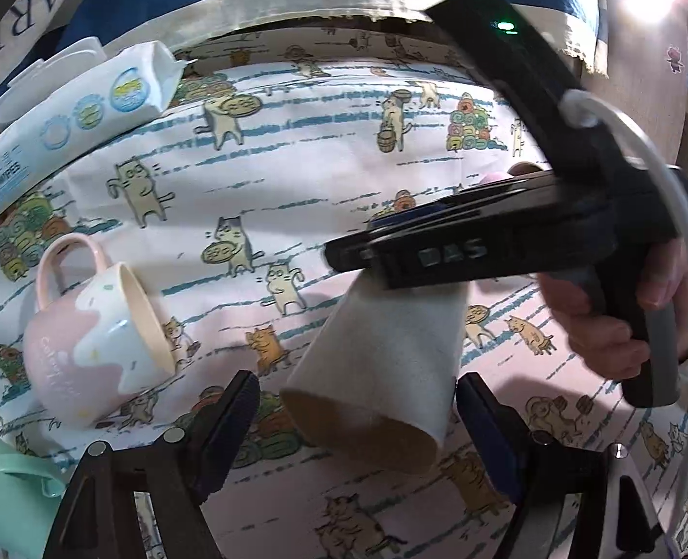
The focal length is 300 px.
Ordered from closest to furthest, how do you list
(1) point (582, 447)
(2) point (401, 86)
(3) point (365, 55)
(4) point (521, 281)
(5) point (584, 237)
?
(5) point (584, 237), (1) point (582, 447), (2) point (401, 86), (4) point (521, 281), (3) point (365, 55)

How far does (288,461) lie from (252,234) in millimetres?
158

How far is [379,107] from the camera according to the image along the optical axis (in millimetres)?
206

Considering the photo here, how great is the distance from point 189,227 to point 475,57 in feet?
0.63

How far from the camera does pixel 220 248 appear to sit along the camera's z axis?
0.21 metres

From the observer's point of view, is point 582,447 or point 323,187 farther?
point 323,187

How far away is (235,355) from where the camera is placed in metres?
0.19

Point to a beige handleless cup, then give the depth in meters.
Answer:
(386,354), 0.089 meters

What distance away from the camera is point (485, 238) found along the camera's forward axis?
79 mm

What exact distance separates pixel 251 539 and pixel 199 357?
0.408 feet

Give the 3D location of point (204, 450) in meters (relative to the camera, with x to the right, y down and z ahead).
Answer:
(-0.038, 0.045, 0.065)

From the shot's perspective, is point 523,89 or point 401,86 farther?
point 401,86

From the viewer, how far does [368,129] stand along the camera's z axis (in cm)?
21.5

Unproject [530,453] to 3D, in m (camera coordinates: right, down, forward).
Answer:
(0.049, 0.045, 0.057)

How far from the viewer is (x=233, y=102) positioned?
0.518 feet

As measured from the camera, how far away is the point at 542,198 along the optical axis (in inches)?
2.78

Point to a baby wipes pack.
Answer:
(65, 129)

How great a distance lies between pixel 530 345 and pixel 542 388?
37 mm

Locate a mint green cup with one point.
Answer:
(2, 491)

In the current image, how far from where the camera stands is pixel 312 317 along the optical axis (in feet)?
0.71
